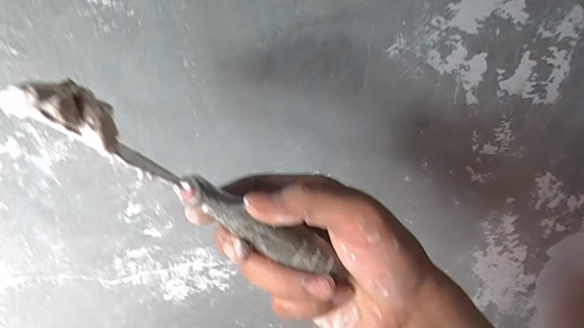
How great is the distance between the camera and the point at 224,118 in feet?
1.125

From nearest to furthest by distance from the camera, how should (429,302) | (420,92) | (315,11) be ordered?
(429,302) < (315,11) < (420,92)

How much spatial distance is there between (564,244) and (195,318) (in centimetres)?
49.6

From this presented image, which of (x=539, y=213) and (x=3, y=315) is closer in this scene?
(x=3, y=315)

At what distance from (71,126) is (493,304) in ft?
1.847

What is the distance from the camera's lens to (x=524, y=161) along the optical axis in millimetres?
433

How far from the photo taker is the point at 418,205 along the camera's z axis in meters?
0.426

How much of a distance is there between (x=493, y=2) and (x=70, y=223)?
461 millimetres

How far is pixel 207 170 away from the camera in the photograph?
1.176 ft

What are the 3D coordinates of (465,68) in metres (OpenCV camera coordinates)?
(0.178, -0.099, 0.372)

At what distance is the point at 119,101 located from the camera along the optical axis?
0.321 m

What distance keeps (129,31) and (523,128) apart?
41.9 cm

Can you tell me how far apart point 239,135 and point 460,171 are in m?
0.258

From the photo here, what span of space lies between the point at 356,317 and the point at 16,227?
323 millimetres

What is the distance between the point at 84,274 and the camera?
37.5 cm

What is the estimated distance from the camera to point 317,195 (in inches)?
7.61

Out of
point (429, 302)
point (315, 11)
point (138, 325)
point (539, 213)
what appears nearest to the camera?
point (429, 302)

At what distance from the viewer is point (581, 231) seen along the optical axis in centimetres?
50.0

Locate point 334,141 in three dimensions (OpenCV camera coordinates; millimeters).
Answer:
(44, -23, 375)

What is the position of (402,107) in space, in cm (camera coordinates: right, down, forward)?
(11.4, -5.8, 37.5)

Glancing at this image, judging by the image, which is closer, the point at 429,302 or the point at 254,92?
the point at 429,302

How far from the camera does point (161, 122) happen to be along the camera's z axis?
333 millimetres

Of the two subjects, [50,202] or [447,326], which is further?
[50,202]
